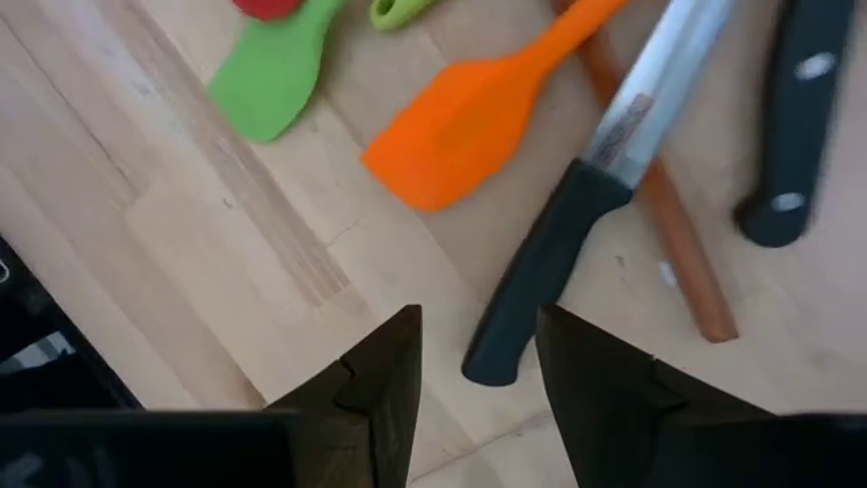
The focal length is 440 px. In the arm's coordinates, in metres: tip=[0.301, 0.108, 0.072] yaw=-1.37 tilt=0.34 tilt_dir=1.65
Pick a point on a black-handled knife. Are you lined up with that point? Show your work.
Black-handled knife: at (805, 67)
Going straight down, the gripper lands at: (520, 248)
Gap right in the picture: about 0.076 m
Gap up in the picture: about 0.062 m
Picture right, in the arm's axes = (cos(yaw), sin(yaw)) = (cos(-1.37), sin(-1.37)) = (0.199, -0.980)
Picture up, in the arm's axes = (-sin(yaw), cos(yaw)) = (0.980, 0.199)
Move = gap right * picture right + gap up * picture up = 0.076 * (0.199, -0.980) + 0.062 * (0.980, 0.199) = (0.076, -0.062) m
Goal = tip + move = (0.301, 0.108) + (0.076, -0.062) = (0.377, 0.046) m
Distance to move = sqrt(0.076^2 + (-0.062)^2) = 0.098 m
Lined up (within 0.02 m)? 0.098 >= 0.02, so no
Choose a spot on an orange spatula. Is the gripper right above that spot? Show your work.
Orange spatula: at (447, 144)
Going straight down, the gripper lands at: (520, 248)
Gap right in the picture: about -0.027 m
Gap up in the picture: about 0.038 m
Picture right, in the arm's axes = (cos(yaw), sin(yaw)) = (cos(-1.37), sin(-1.37)) = (0.199, -0.980)
Picture up, in the arm's axes = (-sin(yaw), cos(yaw)) = (0.980, 0.199)
Move = gap right * picture right + gap up * picture up = -0.027 * (0.199, -0.980) + 0.038 * (0.980, 0.199) = (0.032, 0.034) m
Goal = tip + move = (0.301, 0.108) + (0.032, 0.034) = (0.333, 0.142) m
Distance to move = sqrt(0.032^2 + 0.034^2) = 0.047 m
Lined up (within 0.02 m)? 0.047 >= 0.02, so no
